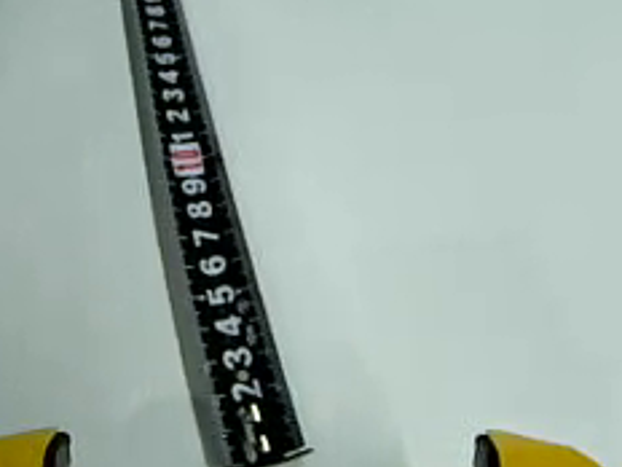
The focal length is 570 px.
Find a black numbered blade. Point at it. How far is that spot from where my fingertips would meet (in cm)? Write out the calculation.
Where the fingertips would meet: at (287, 417), depth ~ 12.5 cm
Black numbered blade: at (239, 385), depth ~ 15.2 cm
Forward = object depth - fingertip depth = 15.2 - 12.5 = 2.7 cm
Right of the fingertips ~ -1.3 cm
Down from the fingertips ~ 0.3 cm
Total distance = sqrt(forward**2 + right**2 + down**2) = sqrt(2.7**2 + (-1.3)**2 + 0.3**2) = 3.0 cm
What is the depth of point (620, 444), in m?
0.147
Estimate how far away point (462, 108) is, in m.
0.219
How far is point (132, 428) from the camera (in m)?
0.153
